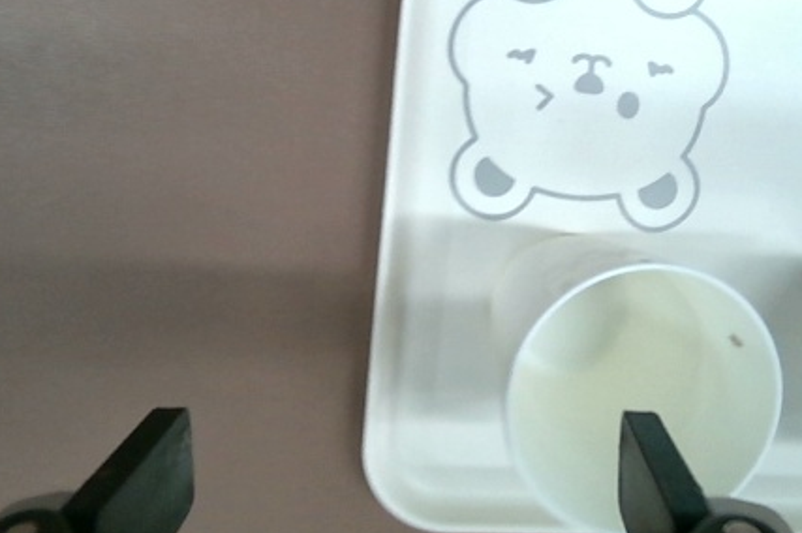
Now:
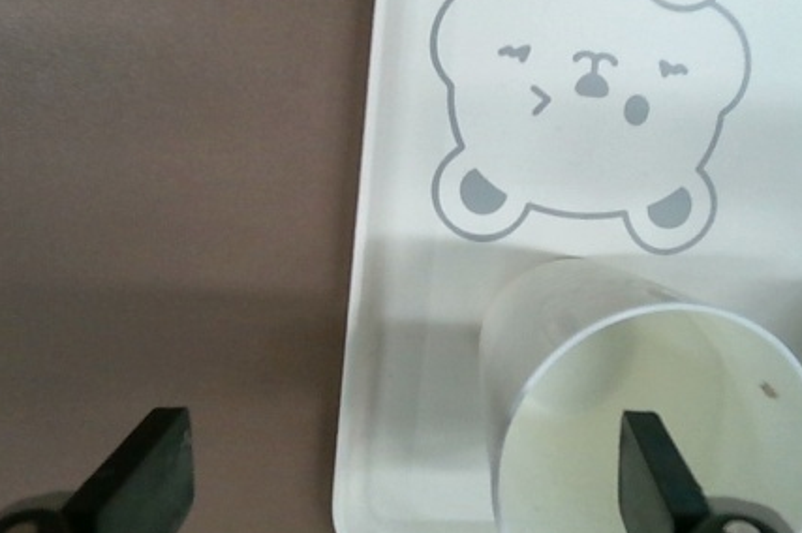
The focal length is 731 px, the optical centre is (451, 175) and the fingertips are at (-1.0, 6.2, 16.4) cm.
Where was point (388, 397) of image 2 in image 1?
[411, 356]
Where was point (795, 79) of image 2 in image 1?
[768, 77]
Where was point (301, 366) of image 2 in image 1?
[333, 330]
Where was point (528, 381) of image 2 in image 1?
[528, 336]
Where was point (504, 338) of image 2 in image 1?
[512, 301]
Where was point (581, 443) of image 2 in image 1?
[576, 398]
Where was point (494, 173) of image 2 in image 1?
[504, 161]
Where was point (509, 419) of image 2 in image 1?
[513, 369]
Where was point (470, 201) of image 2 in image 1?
[483, 185]
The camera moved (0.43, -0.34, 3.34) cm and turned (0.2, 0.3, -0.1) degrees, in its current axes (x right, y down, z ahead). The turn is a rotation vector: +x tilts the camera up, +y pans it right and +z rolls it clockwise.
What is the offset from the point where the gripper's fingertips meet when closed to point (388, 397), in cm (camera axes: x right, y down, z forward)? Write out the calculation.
Match in image 1: (411, 356)
Lens distortion: small
Without the rotation = (411, 356) rotated by (-0.2, -0.3, 0.1) degrees = (407, 359)
Disparity in y = 359 - 397 = -38 px
Pixels from centre = 359 - 175 = 184 px
Depth = (focal length · move down - pixels from centre · move ahead) / disparity = (731 · (-0.34) - 184 · 3.34) / (-38) = (-248.54 - 614.56) / (-38) = -863.1 / (-38) = 22.7 cm
Right of the camera = (x - centre x) · depth / focal length = (388 - 451) · 22.7 / 731 = -2.0 cm
Down from the camera = (y - centre y) · depth / focal length = (397 - 175) · 22.7 / 731 = 6.9 cm
Offset = (right, down, depth) - fingertips = (-2.0, 6.9, 22.7) - (-1.0, 6.2, 16.4) = (-1.0, 0.7, 6.3) cm
Is that point where the fingertips would close? no
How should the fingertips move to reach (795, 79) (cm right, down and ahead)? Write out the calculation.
Match in image 1: (768, 77)
Lens distortion: small
Without the rotation = (768, 77) rotated by (-0.2, -0.3, 0.1) degrees = (763, 80)
Disparity in x = 763 - 795 = -32 px
Pixels from centre = 763 - 451 = 312 px
Depth = (focal length · move right - pixels from centre · move ahead) / disparity = (731 · 0.43 - 312 · 3.34) / (-32) = (314.33 - 1042.08) / (-32) = -727.75 / (-32) = 22.7 cm
Right of the camera = (x - centre x) · depth / focal length = (795 - 451) · 22.7 / 731 = 10.7 cm
Down from the camera = (y - centre y) · depth / focal length = (79 - 175) · 22.7 / 731 = -3.0 cm
Offset = (right, down, depth) - fingertips = (10.7, -3.0, 22.7) - (-1.0, 6.2, 16.4) = (11.7, -9.2, 6.3) cm
Is that point where the fingertips would close? no
